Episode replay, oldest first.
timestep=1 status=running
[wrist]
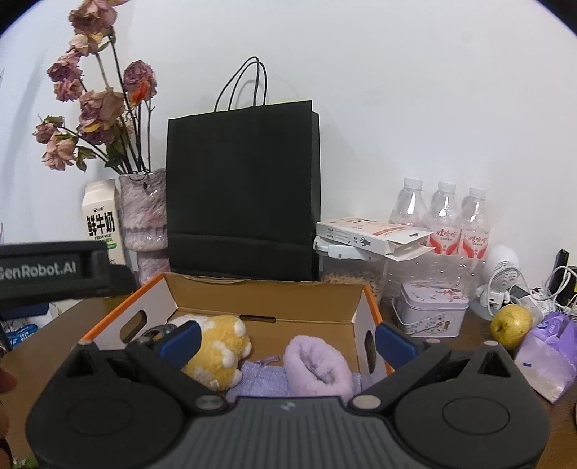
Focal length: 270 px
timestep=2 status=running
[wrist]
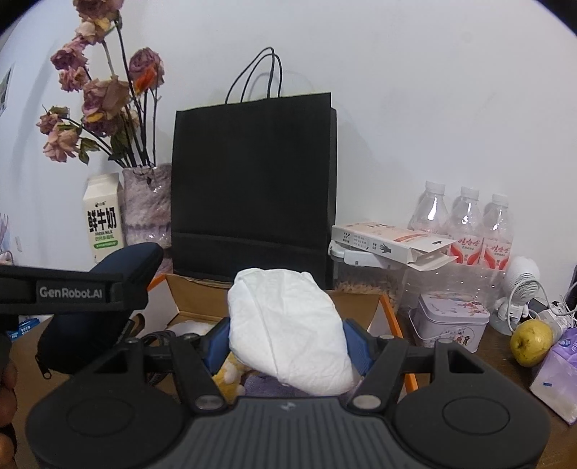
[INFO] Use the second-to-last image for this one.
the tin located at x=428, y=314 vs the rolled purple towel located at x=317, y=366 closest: The rolled purple towel
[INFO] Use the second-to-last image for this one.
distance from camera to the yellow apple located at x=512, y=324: 11.0 in
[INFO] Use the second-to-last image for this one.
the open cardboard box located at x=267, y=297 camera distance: 15.9 in
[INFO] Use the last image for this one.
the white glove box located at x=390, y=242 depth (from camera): 12.1 in
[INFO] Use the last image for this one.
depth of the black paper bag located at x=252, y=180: 13.8 in
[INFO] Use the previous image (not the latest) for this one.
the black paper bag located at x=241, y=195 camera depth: 15.2 in
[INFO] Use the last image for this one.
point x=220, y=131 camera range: 13.5 in
